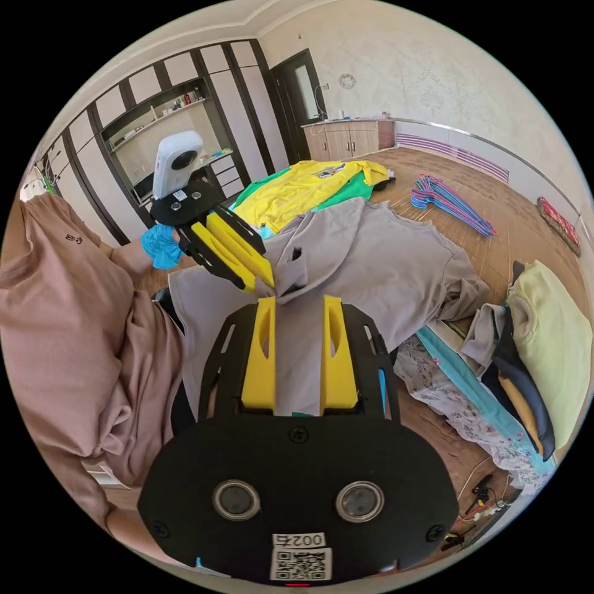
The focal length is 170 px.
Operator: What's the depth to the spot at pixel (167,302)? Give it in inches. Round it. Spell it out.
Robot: fifteen inches
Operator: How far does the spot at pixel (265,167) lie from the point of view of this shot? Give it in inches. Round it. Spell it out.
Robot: one hundred thirteen inches
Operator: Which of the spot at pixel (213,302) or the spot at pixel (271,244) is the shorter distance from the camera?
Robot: the spot at pixel (213,302)
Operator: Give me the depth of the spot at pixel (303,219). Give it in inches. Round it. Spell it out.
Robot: twenty-one inches
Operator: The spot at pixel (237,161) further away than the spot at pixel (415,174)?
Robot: yes
